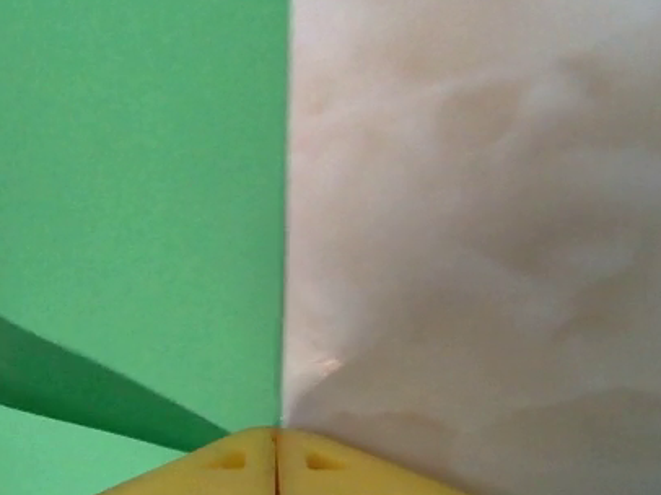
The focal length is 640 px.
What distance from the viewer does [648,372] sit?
0.066 meters

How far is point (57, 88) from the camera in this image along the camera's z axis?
11.2cm

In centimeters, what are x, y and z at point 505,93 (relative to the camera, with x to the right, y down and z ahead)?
(1.8, -1.6, 6.8)

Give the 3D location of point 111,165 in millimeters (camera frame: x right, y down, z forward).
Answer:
(-38, -14, 107)

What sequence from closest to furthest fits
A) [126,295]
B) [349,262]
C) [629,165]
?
1. [629,165]
2. [349,262]
3. [126,295]

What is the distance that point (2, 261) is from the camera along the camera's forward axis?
0.134 metres

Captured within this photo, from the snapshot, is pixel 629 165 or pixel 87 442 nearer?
pixel 629 165

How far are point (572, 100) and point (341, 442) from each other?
0.174ft

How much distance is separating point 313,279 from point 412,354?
0.017 metres

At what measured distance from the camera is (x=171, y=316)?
10.5 centimetres

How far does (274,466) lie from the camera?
7.9cm

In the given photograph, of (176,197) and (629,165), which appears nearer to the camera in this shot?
(629,165)

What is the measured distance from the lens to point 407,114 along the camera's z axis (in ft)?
0.246

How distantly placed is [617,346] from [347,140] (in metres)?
0.038

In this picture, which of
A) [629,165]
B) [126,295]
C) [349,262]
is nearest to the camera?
[629,165]

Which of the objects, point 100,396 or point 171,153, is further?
point 100,396

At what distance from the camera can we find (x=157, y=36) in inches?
3.74

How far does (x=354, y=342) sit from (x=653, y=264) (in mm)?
37

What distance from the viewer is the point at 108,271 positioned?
0.113 m

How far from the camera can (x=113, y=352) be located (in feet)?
0.381

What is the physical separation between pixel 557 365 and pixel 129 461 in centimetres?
8.0

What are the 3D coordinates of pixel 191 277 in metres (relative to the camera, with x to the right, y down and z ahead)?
(-0.022, 0.005, 0.101)
